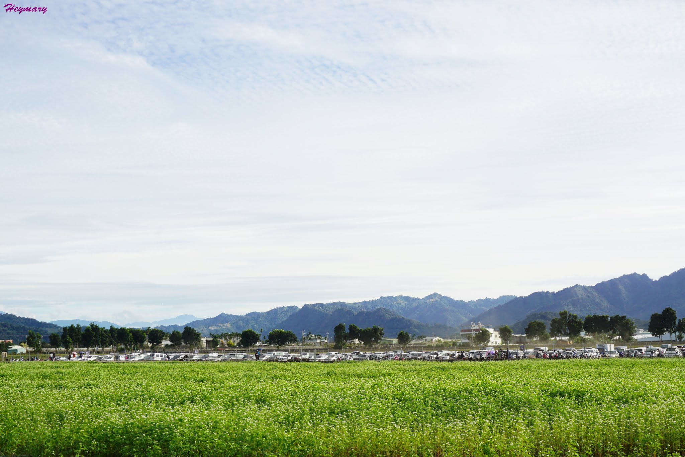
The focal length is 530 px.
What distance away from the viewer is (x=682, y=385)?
27.1 meters

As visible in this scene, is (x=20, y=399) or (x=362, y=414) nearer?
(x=362, y=414)

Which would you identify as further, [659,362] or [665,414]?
[659,362]

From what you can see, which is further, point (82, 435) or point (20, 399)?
point (20, 399)

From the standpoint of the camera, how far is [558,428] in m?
19.3

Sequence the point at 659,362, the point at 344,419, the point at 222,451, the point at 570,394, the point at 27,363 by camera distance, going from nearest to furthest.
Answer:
the point at 222,451
the point at 344,419
the point at 570,394
the point at 659,362
the point at 27,363

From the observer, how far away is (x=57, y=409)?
2394 centimetres

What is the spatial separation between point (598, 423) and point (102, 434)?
18305mm

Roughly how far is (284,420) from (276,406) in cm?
236

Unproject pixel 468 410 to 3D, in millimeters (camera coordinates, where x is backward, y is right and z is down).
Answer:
(-23531, 5636, 8159)

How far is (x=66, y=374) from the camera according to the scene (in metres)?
52.2

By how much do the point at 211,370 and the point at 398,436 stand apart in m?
40.4

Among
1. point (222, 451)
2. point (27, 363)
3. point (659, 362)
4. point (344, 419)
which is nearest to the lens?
point (222, 451)

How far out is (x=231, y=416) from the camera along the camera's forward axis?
20328mm

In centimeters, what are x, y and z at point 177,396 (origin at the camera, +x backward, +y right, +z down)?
(-2883, -907, 919)

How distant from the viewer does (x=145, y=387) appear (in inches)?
1319

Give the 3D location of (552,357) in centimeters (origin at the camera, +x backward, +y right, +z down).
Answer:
(-7631, 3046, 1869)

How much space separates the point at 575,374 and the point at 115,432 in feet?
107

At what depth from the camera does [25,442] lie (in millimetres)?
20219

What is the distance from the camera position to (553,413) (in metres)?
22.8

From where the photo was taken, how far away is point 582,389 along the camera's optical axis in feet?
89.9

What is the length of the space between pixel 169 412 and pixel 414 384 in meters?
15.4

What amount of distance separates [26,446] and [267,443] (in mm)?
9866
